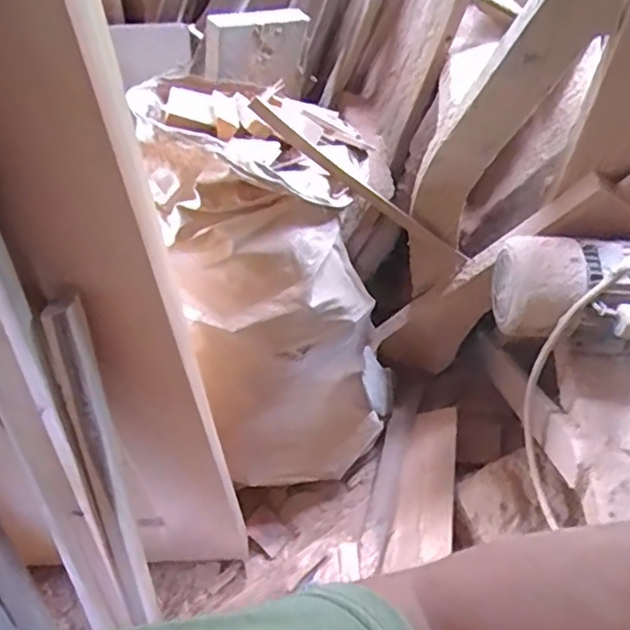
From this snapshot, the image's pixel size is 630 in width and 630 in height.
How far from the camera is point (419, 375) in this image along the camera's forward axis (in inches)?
54.63

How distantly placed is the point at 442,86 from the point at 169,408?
73.7 cm

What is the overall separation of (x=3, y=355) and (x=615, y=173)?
942mm

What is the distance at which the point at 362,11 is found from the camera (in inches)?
50.30

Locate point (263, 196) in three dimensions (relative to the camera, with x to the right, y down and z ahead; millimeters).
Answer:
(-81, -188, 965)

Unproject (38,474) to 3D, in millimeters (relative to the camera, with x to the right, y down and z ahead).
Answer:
(-347, 201, 763)

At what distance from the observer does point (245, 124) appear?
3.530 ft

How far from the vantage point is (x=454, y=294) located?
1225 millimetres

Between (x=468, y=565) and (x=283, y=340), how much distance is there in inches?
31.29

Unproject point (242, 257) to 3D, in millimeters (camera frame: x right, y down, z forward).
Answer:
(-120, -95, 1002)

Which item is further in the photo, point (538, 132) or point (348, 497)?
point (348, 497)

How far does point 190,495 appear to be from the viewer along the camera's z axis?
1108mm

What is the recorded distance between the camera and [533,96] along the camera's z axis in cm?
91.7

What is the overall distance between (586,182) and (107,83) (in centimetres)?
79.2

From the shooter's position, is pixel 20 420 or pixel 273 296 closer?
pixel 20 420

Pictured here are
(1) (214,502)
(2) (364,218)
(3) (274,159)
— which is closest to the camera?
(3) (274,159)

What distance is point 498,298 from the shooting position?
1.090 metres

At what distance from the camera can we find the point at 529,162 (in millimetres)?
1140

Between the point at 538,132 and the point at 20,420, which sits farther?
the point at 538,132

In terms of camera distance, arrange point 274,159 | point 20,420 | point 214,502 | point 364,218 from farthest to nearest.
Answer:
point 364,218
point 214,502
point 274,159
point 20,420

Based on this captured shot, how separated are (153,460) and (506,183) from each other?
84.2 centimetres

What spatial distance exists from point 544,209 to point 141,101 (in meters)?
0.739

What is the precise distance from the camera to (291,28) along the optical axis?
1.194 metres
